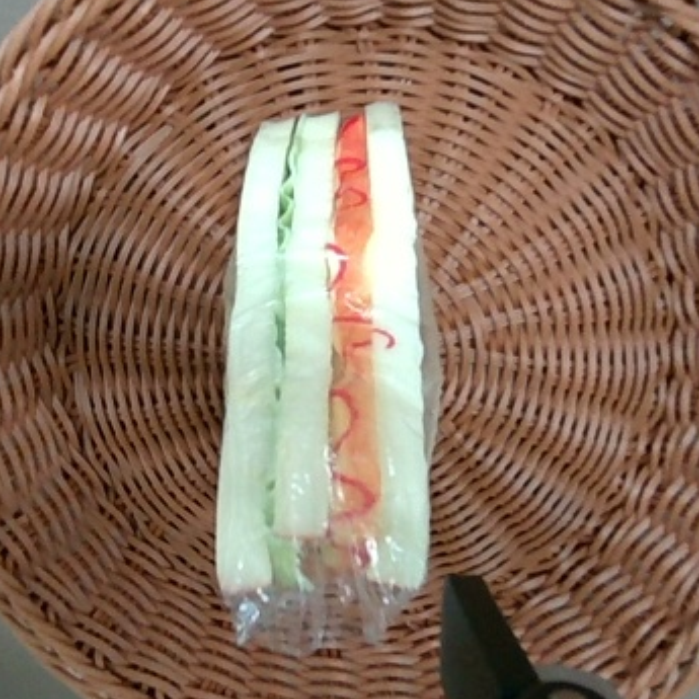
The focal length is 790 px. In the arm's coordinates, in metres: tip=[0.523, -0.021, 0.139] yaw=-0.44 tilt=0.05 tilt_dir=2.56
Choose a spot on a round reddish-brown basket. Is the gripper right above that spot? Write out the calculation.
Round reddish-brown basket: pixel (641, 217)
Where the gripper would land: (222, 564)
Offset right in the image: about 0.134 m
Offset up in the image: about 0.073 m
Image right, in the arm's axes = (cos(yaw), sin(yaw)) = (cos(-0.44), sin(-0.44)) = (0.905, -0.426)
Image up, in the arm's axes = (-sin(yaw), cos(yaw)) = (0.426, 0.905)
Move = offset right * image right + offset up * image up = 0.134 * (0.905, -0.426) + 0.073 * (0.426, 0.905) = (0.152, 0.009) m
Goal = tip + move = (0.523, -0.021) + (0.152, 0.009) = (0.675, -0.012) m
Length of the move = sqrt(0.152^2 + 0.009^2) = 0.152 m
Lined up (within 0.02 m)? 0.152 >= 0.02, so no
